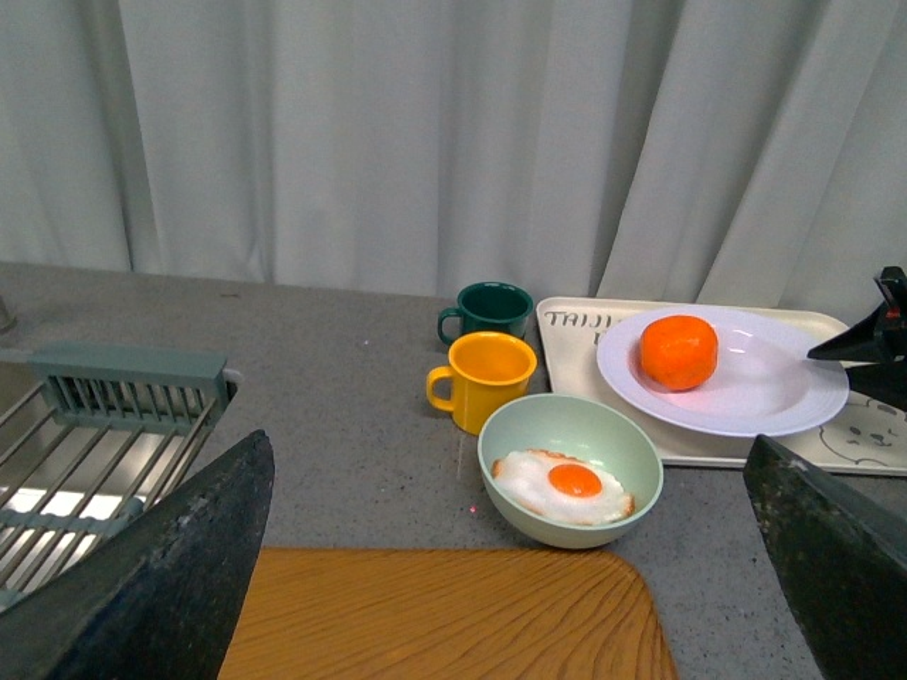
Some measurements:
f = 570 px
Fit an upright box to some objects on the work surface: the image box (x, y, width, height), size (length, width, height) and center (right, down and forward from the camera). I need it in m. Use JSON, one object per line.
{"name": "light green bowl", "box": [478, 394, 185, 156], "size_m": [0.126, 0.126, 0.055], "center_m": [0.085, 0.105, 0.426]}

